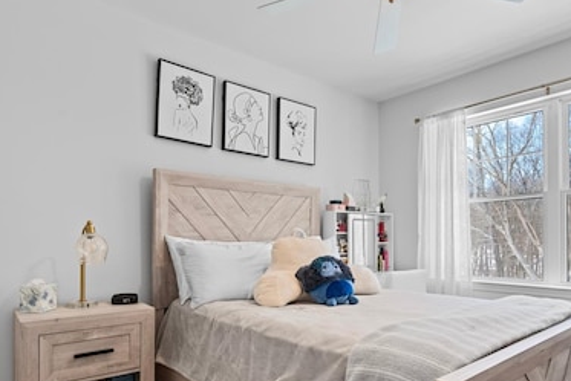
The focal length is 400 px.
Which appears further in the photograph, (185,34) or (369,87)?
(369,87)

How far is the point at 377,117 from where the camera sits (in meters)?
4.58

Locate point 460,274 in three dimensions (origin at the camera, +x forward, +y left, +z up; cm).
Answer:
(352, -156, -76)

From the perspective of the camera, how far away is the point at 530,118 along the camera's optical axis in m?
3.45

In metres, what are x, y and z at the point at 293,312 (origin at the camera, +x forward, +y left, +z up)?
(1.96, -0.04, -0.62)

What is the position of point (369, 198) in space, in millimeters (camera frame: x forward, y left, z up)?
(4120, -858, -100)

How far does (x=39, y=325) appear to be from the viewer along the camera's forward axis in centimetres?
187

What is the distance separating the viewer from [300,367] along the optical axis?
146cm

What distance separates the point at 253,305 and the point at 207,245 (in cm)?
58

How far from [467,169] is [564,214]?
0.86 m

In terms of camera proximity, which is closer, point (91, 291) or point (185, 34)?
point (91, 291)

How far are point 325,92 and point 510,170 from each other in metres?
1.83

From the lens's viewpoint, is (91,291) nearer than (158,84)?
Yes

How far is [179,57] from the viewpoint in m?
3.10

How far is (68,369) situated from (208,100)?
6.76ft

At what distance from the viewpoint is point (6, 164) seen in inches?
91.7

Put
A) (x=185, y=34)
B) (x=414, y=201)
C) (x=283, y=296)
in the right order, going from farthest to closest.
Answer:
(x=414, y=201) > (x=185, y=34) > (x=283, y=296)

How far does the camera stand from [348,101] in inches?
170

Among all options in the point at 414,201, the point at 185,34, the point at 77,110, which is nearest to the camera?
the point at 77,110

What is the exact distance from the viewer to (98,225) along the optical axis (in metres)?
2.59

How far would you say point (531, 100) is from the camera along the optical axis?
3.36 metres

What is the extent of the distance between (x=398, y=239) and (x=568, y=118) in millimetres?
1758

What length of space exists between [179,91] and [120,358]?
6.12 ft
